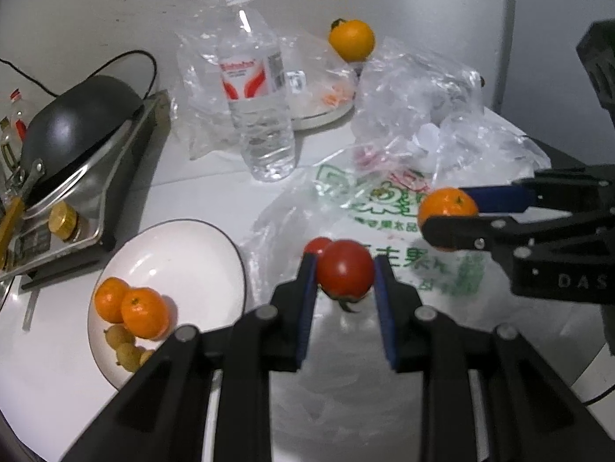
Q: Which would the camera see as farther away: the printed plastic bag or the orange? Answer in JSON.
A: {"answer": "orange"}
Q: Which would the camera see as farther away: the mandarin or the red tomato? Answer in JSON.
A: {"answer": "mandarin"}
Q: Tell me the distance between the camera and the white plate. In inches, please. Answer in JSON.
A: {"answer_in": 9.0}
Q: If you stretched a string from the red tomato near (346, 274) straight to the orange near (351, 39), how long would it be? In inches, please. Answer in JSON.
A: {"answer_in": 19.4}
